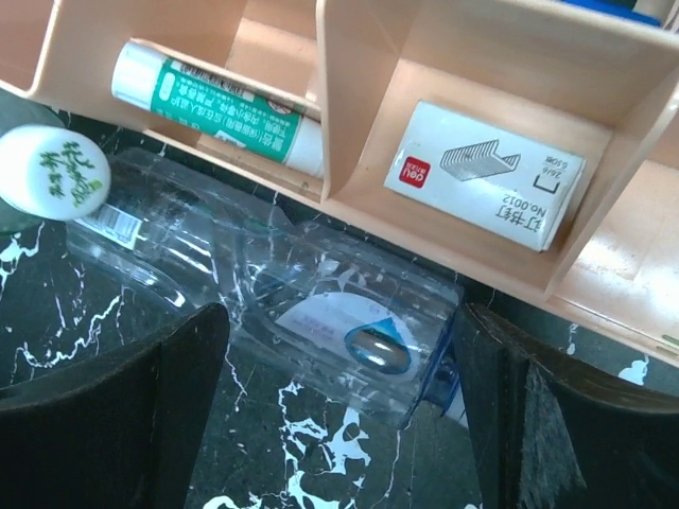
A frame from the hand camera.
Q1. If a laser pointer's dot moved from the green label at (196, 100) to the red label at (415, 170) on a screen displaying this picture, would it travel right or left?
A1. right

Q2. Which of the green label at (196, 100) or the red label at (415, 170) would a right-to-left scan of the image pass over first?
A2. the red label

